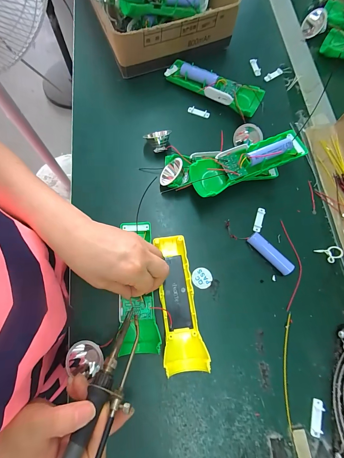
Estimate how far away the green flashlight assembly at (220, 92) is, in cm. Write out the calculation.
Endpoints: (172, 64), (259, 106)
True span ≈ 16.6 cm
Span in the image = √((259 − 172)² + (106 − 64)²) = 97 px
Focal length ≈ 240 px
Distance = focal length × true span / span in the image = 240 × 16.6 / 97 = 41.1 cm
